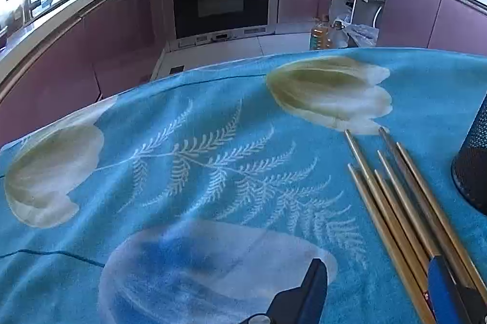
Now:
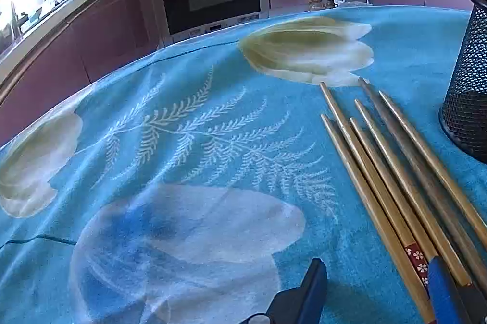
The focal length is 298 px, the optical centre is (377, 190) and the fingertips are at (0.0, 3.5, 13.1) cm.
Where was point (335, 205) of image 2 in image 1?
[363, 252]
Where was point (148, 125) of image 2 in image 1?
[178, 155]
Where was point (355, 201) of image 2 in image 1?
[380, 249]
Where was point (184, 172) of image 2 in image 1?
[219, 208]
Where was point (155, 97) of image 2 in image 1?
[184, 125]
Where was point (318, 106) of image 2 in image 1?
[344, 154]
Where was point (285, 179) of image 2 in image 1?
[318, 225]
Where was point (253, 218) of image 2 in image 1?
[290, 260]
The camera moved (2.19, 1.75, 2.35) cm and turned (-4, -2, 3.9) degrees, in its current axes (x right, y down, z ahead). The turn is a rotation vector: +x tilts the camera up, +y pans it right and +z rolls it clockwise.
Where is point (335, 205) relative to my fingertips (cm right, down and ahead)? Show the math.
Same point in image 1: (363, 252)
Lens distortion: small
Corrected for the turn = (363, 252) rotated by (4, 2, -3.9) degrees = (377, 231)
Shift in x = 377 − 335 = 42 px
Pixels from centre = 377 − 377 = 0 px
Depth = (focal length × move right − pixels from centre × move ahead) / shift = (298 × 2.19 − 0 × 2.35) / 42 = (652.62 − 0) / 42 = 652.62 / 42 = 15.5 cm
Right of the camera = (x − centre x) × depth / focal length = (335 − 377) × 15.5 / 298 = -2.2 cm
Down from the camera = (y − centre y) × depth / focal length = (205 − 190) × 15.5 / 298 = 0.8 cm
From the fingertips = (right, down, depth) − fingertips = (-2.2, 0.8, 15.5) − (0.0, 3.5, 13.1) = (-2.2, -2.7, 2.4) cm
Between the fingers? no
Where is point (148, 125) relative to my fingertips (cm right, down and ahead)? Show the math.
Same point in image 1: (178, 155)
Lens distortion: too large to triangulate
Depth ≈ 16.4 cm
Right of the camera ≈ -16.6 cm
Down from the camera ≈ -4.7 cm
From the fingertips = (right, down, depth) − fingertips = (-16.6, -4.7, 16.4) − (0.0, 3.5, 13.1) = (-16.6, -8.2, 3.3) cm
Between the fingers? no
